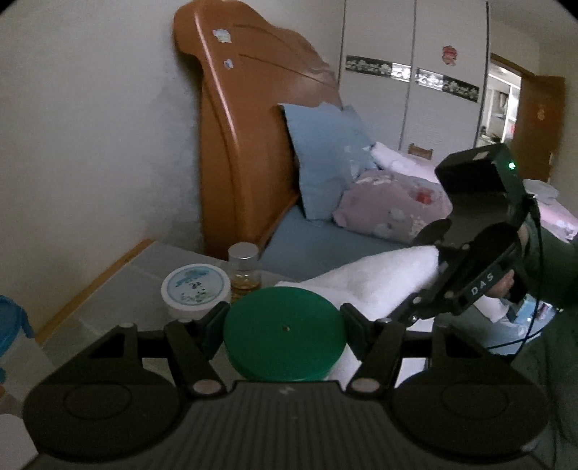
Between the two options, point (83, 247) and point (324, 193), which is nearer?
point (83, 247)

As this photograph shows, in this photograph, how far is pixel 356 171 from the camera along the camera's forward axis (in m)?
1.073

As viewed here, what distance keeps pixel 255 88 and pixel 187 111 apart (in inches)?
6.44

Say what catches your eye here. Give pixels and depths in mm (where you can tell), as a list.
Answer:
- towel (361,278)
- wooden headboard (235,126): 469 mm

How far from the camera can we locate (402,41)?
6.056 feet

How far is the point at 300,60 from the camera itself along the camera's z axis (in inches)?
35.33

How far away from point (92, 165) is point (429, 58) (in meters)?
2.804

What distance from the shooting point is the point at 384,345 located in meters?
0.081

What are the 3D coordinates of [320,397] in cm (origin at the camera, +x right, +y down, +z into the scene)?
(0.8, 3.6, 5.6)

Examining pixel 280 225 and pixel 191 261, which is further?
pixel 280 225

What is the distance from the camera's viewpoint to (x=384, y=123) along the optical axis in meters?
2.322

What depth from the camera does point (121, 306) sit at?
0.365m

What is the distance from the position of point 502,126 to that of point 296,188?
16.820 ft

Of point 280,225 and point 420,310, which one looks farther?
point 280,225

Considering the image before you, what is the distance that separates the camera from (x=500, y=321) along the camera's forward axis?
0.495 meters

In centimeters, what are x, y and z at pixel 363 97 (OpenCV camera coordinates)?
(76.4, -143.4, 228.3)

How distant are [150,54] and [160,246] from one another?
39.0cm

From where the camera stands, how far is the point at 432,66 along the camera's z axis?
1.883 metres
